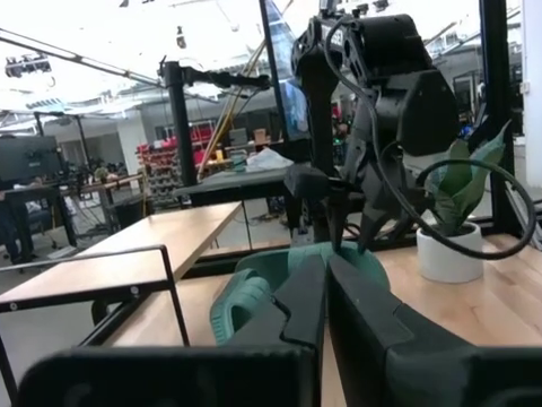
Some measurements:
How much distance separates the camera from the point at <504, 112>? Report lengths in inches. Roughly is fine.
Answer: The camera is 27 inches from the point at <504, 112>.
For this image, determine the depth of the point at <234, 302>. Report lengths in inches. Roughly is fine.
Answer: Depth: 14 inches.
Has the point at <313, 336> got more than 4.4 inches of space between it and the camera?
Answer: No
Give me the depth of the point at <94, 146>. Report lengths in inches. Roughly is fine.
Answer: Estimated at 168 inches.
